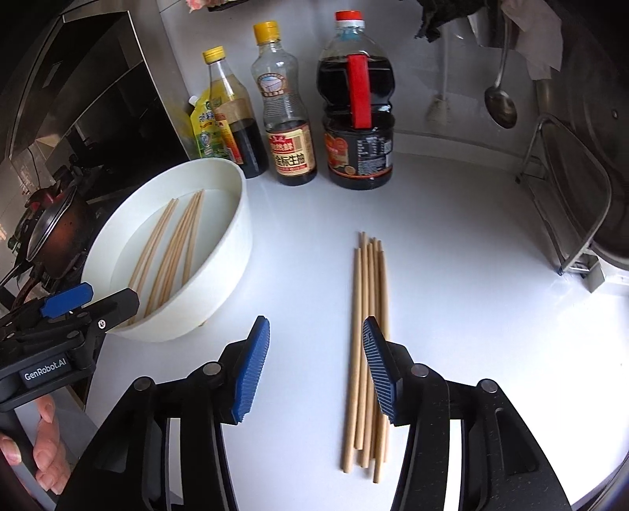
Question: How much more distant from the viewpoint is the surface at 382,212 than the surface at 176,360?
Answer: 80 mm

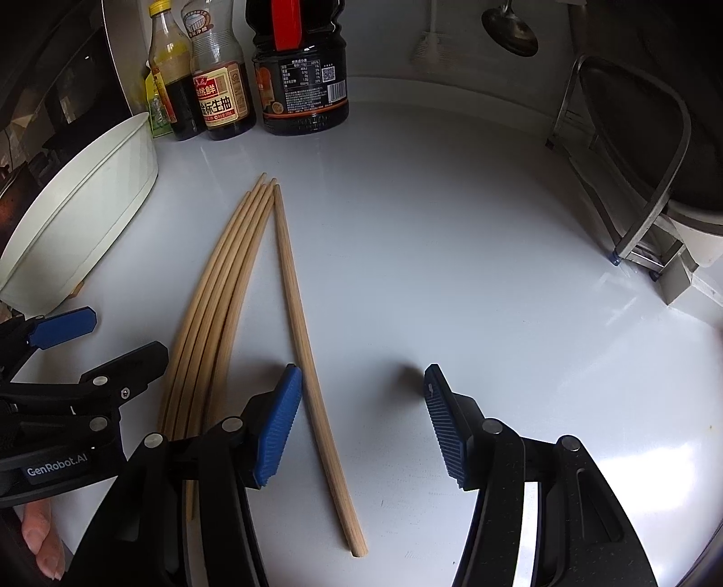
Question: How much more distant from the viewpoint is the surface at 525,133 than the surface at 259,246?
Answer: 109 mm

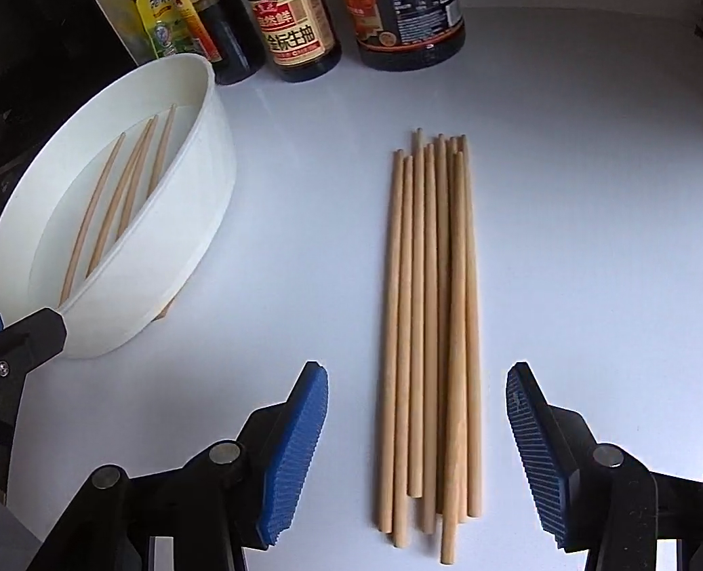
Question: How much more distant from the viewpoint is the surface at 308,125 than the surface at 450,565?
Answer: 171 mm

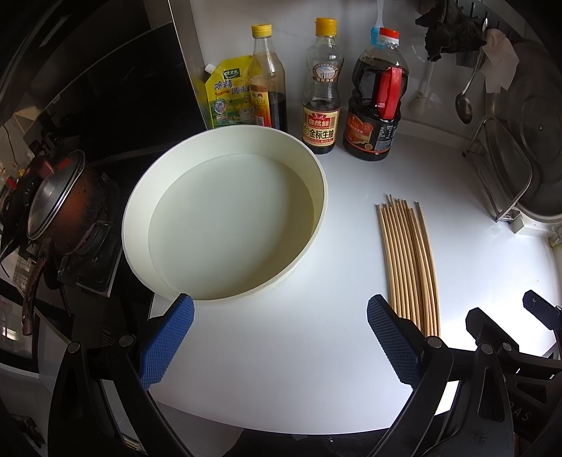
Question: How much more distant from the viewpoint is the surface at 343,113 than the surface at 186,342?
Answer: 189 mm

